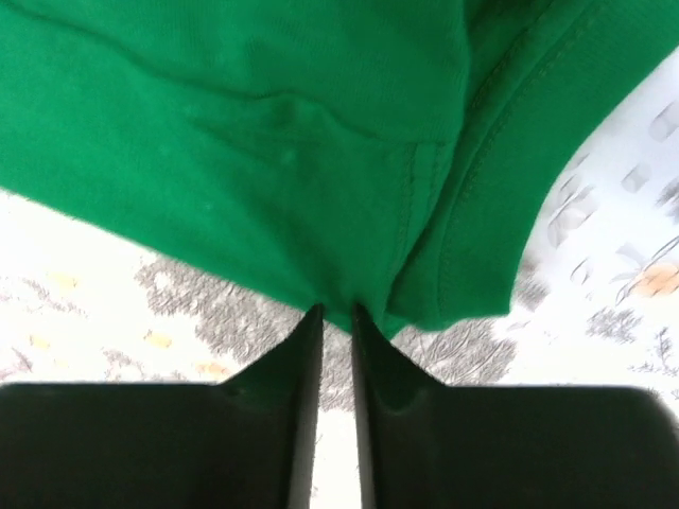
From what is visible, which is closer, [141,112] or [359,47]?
[359,47]

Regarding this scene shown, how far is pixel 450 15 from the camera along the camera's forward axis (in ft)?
0.282

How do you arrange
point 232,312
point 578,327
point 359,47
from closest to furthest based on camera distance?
point 359,47
point 578,327
point 232,312

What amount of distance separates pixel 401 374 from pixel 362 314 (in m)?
0.049

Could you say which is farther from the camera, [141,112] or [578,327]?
[578,327]

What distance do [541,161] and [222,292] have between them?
121 mm

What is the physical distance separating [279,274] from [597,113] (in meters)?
0.102

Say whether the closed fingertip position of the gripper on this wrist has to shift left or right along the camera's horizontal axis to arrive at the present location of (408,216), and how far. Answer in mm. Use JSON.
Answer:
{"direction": "right", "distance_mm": 21}

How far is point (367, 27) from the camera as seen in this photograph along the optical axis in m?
0.090

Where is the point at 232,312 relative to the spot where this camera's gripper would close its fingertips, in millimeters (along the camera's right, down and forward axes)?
(-43, 3, 25)

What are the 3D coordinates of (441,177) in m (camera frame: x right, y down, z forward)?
(0.027, -0.022, 0.111)

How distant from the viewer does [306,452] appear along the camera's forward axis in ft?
0.286

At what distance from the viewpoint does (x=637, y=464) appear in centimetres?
3.0

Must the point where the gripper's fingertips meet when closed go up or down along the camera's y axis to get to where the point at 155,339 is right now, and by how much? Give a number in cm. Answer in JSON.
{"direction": "down", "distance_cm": 1.9}

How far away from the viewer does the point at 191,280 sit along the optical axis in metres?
0.164

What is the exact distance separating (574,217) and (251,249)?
0.328 ft

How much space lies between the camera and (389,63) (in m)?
0.094

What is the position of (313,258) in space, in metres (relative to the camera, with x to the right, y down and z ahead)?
(-0.009, 0.000, 0.136)

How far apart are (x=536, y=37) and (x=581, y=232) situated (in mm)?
62

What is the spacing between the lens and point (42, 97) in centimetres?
11.4

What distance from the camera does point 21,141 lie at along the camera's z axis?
12.5 centimetres

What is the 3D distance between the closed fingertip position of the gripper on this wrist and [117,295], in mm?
98

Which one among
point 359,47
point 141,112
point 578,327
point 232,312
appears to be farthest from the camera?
point 232,312

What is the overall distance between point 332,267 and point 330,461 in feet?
0.606

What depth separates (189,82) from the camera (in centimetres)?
10.5

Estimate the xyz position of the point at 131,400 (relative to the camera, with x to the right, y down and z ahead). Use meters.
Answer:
(-0.017, 0.011, 0.033)

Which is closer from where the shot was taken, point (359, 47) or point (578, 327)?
point (359, 47)
